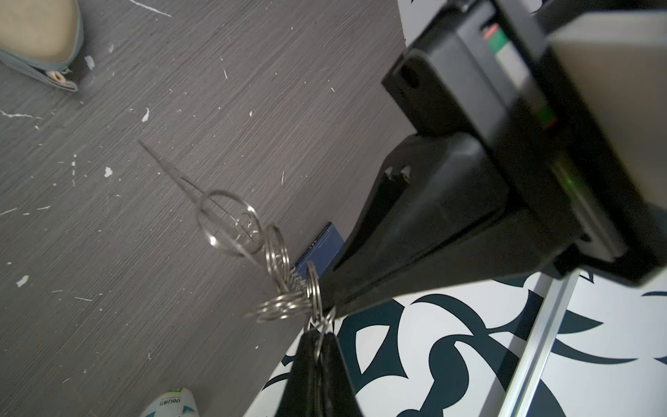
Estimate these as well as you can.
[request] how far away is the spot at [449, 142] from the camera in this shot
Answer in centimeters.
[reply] 6.8 cm
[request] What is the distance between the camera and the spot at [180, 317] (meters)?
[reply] 0.382 m
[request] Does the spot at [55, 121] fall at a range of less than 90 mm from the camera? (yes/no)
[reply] no
